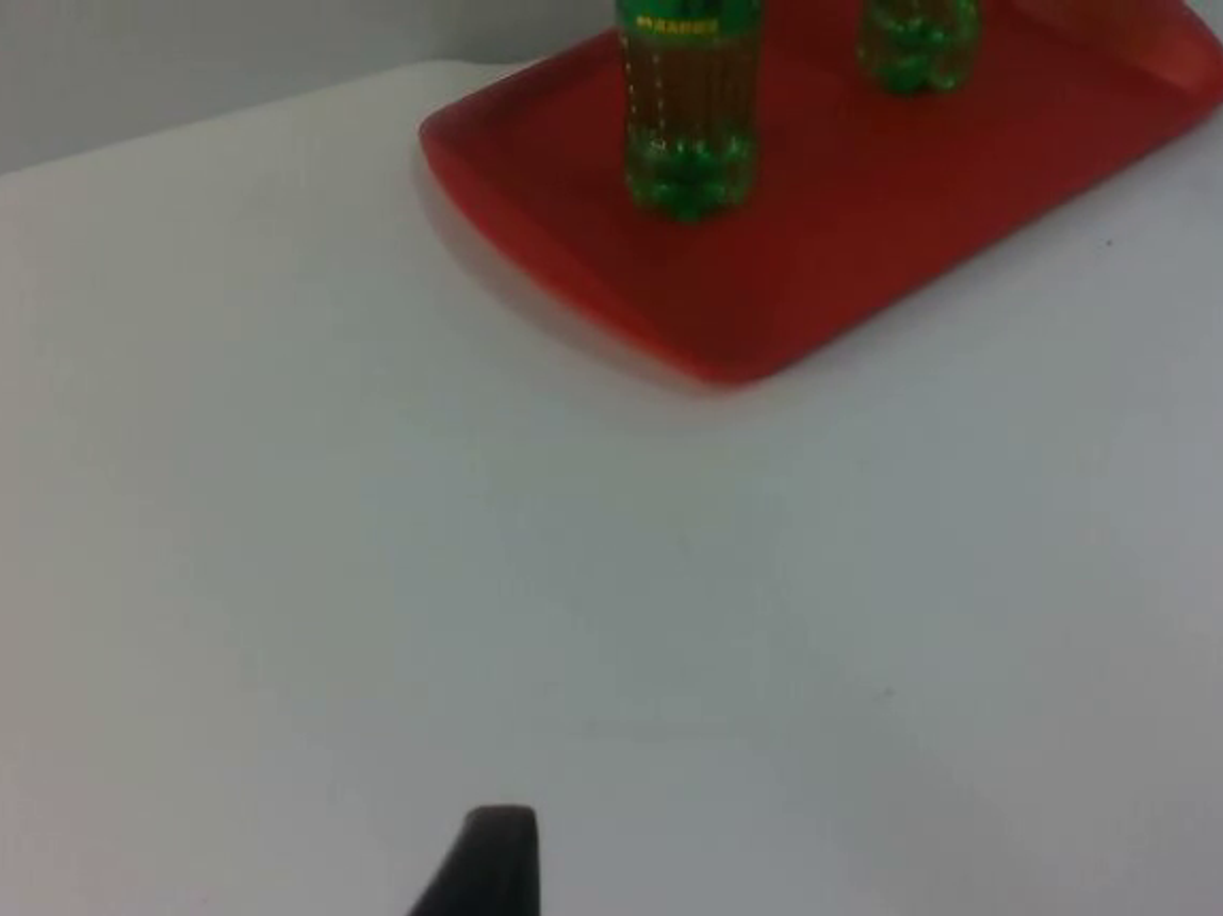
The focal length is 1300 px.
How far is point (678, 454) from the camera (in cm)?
53.8
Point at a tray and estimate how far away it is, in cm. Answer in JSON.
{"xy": [885, 190], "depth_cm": 63.8}
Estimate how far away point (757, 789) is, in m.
0.44
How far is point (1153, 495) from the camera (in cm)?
50.6
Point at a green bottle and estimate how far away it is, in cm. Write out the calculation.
Location: (917, 43)
Edge pixels: (859, 46), (976, 46)
Span in pixels = 976 - 859 = 117 px
True span ≈ 5.9 cm
Depth = focal length * true span / span in pixels = 1300 * 5.9 / 117 = 65.6 cm
